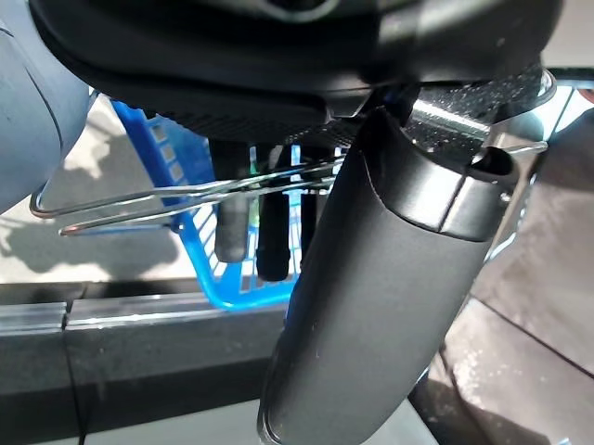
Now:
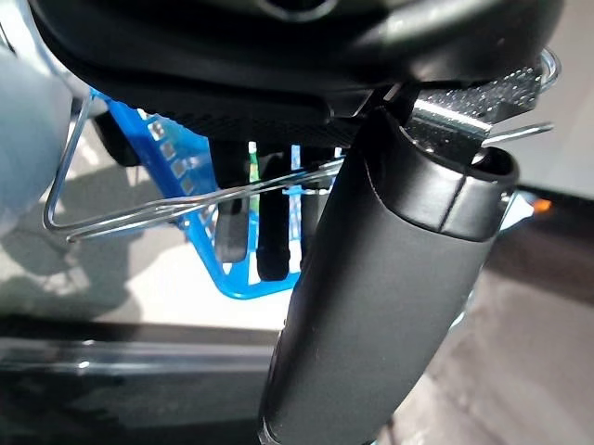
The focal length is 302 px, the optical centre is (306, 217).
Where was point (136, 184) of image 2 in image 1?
hidden
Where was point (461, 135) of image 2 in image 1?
on the gripper
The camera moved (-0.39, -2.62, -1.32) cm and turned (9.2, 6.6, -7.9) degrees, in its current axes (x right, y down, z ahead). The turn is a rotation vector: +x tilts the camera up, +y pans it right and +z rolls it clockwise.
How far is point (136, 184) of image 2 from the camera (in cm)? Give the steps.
Match in image 1: hidden, so can't triangulate
Depth ≈ 60.9 cm
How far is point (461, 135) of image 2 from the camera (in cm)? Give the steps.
Match in image 1: it moves with the camera, so can't triangulate
Depth ≈ 5.9 cm
